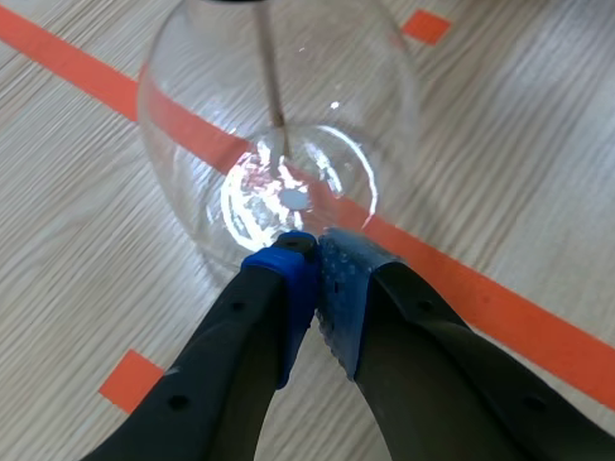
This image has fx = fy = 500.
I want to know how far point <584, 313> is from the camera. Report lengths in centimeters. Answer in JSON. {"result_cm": 18.4}
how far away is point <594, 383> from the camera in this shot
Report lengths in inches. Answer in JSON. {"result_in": 6.8}
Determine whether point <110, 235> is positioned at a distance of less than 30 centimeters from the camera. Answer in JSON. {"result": true}
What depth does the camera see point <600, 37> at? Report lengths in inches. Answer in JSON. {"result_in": 9.4}
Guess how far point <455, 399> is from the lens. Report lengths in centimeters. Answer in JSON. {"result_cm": 7.5}
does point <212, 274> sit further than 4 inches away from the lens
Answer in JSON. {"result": true}
